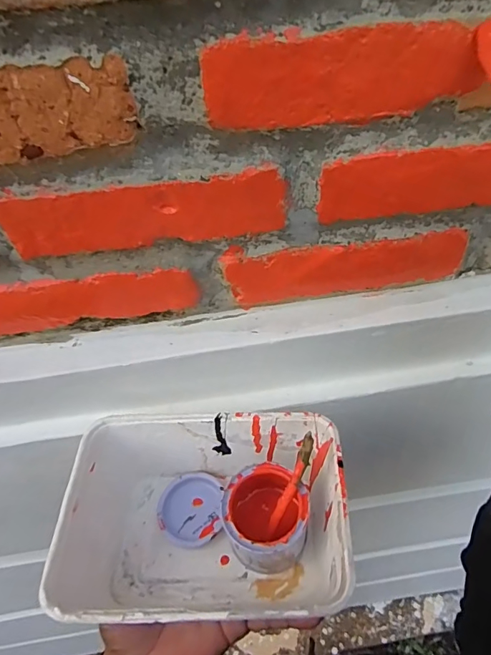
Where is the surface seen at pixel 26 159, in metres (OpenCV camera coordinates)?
(-0.107, -0.083, 0.226)

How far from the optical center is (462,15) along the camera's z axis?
0.188 m

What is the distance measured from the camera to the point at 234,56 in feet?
0.639

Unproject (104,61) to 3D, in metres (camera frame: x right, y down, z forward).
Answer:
(-0.060, -0.114, 0.194)

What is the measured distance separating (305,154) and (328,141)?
1.4 cm

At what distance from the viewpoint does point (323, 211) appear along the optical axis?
0.260 meters

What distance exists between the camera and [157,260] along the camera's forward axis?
28.2cm

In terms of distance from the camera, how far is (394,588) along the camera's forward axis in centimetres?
127.2

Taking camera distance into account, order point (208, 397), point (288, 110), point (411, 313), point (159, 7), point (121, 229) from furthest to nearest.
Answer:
point (208, 397), point (411, 313), point (121, 229), point (288, 110), point (159, 7)

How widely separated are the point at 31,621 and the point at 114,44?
1.666 m

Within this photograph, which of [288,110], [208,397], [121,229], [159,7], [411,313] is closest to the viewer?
[159,7]

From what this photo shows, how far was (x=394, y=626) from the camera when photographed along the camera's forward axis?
125.3 centimetres

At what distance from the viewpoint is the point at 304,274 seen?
0.293 meters

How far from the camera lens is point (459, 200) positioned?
0.259m

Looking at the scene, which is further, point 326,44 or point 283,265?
point 283,265

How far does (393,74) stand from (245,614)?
0.281 metres

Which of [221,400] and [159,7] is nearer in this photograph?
[159,7]

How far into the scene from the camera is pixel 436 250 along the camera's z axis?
285 mm

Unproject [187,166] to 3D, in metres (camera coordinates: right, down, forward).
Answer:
(-0.030, -0.085, 0.236)

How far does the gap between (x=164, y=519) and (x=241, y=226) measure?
225mm

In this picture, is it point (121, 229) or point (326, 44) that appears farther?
point (121, 229)

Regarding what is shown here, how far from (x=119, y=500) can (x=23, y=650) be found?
4.796ft

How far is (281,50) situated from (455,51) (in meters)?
0.080
